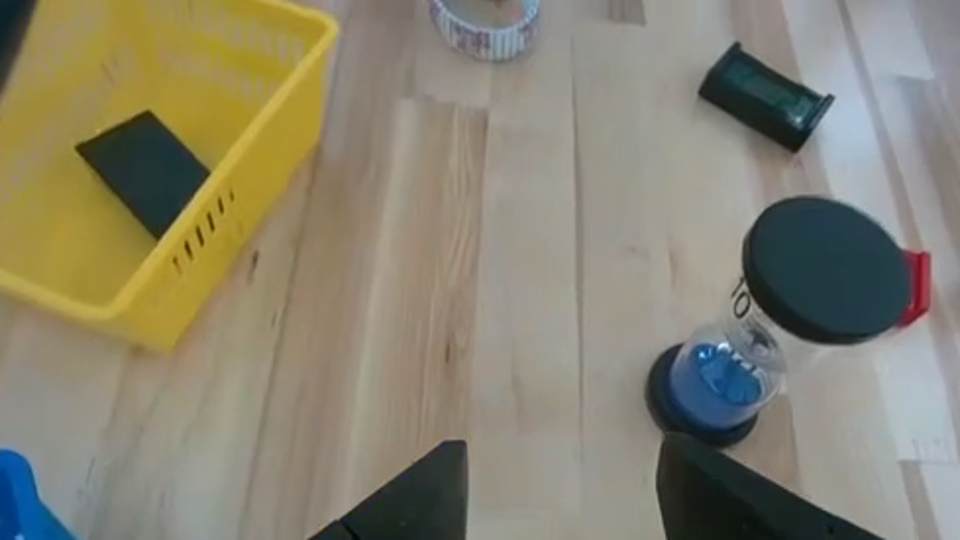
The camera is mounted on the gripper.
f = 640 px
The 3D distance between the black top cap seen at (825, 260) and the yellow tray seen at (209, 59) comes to 27 cm.
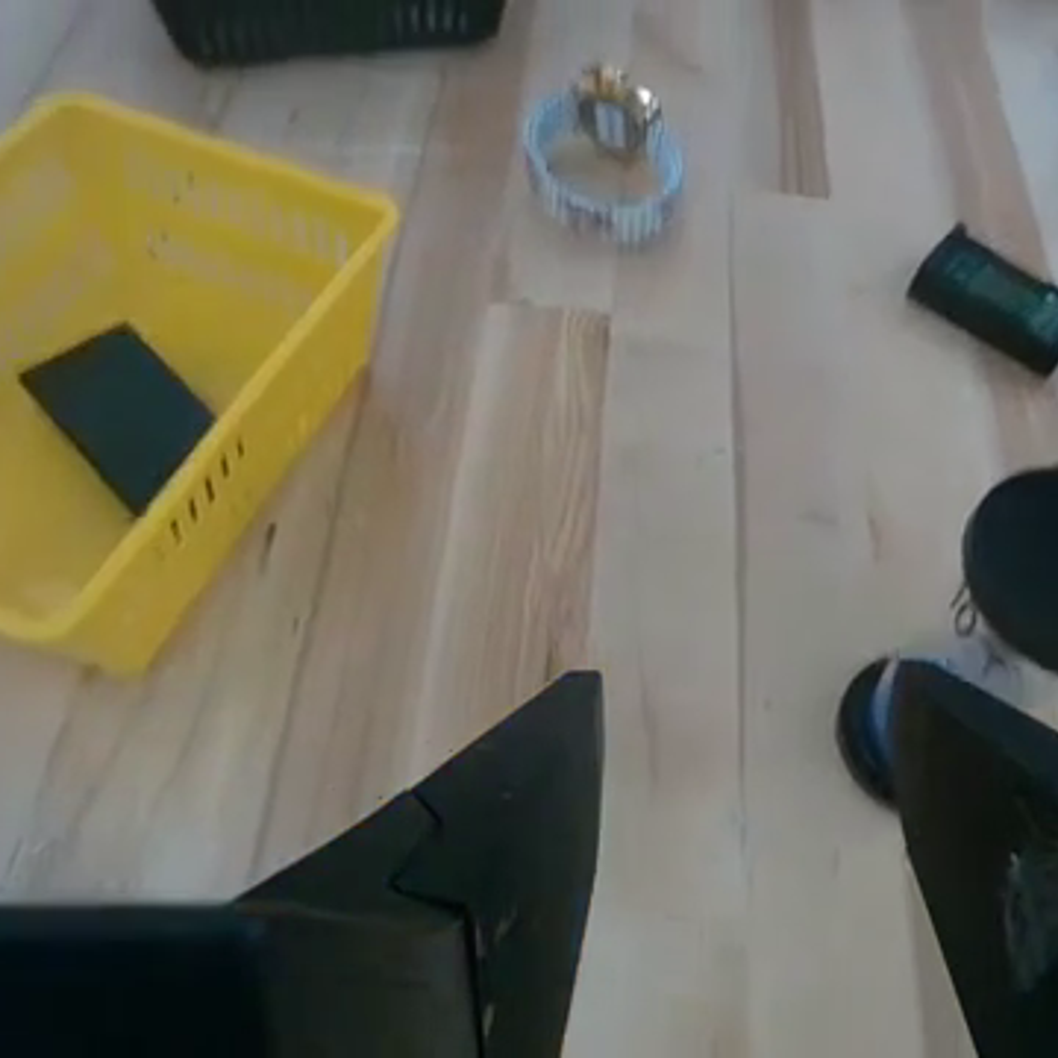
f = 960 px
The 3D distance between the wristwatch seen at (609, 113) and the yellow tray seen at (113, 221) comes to 18 cm.
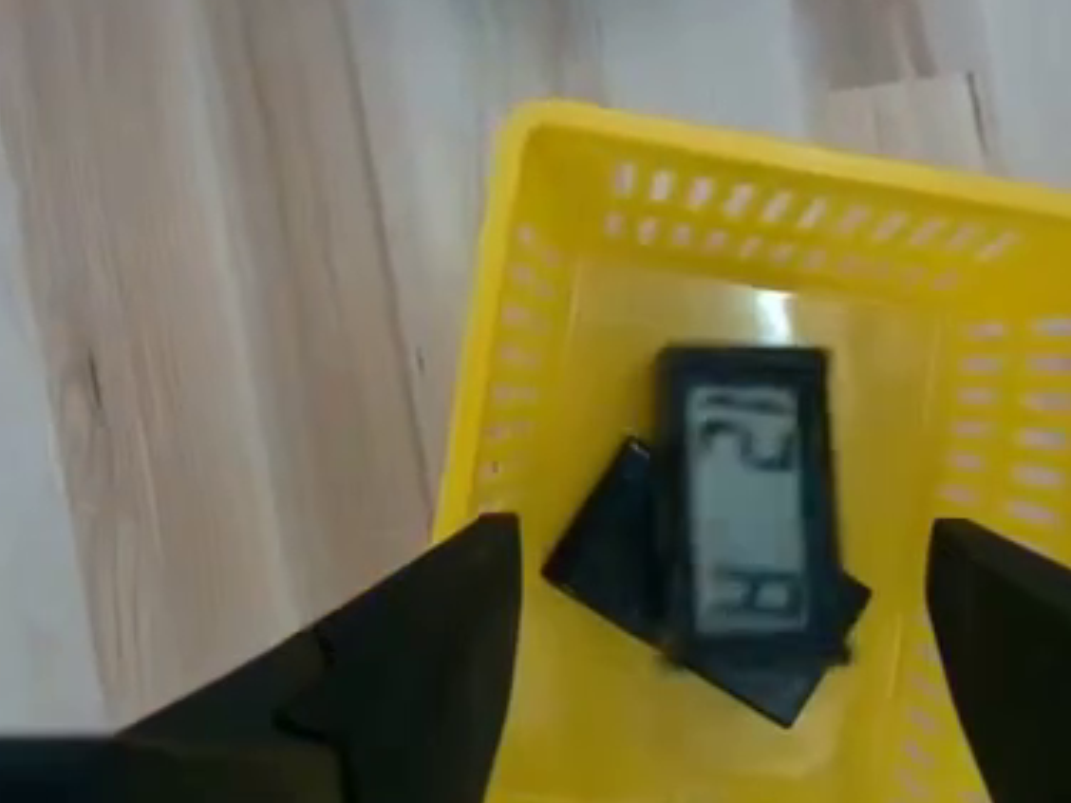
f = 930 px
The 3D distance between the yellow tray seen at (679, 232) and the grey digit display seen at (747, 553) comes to 6 cm.
